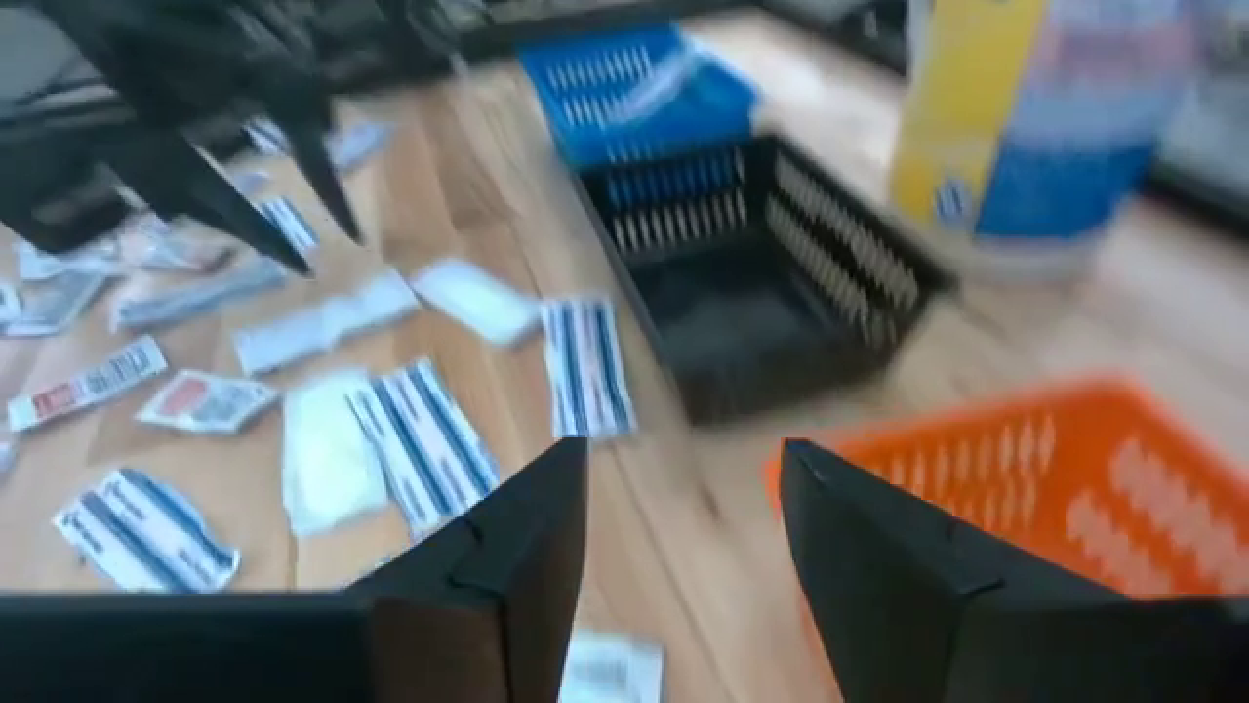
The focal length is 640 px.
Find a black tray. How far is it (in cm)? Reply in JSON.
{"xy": [760, 274], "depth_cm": 32.0}
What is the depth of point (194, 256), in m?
0.379
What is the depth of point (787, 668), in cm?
18.3
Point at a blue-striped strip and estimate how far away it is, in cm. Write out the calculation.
Pixel: (584, 362)
Endpoints: (549, 372), (620, 363)
Apparent span = √((620 − 549)² + (372 − 363)²) = 72 px
Real span ≈ 3.2 cm
Depth = focal length × real span ÷ apparent span = 640 × 3.2 ÷ 72 = 28.4 cm
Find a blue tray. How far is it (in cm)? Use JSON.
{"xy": [635, 88], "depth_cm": 46.1}
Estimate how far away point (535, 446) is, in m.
0.252
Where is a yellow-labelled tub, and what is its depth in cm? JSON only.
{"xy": [1033, 118], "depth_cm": 25.1}
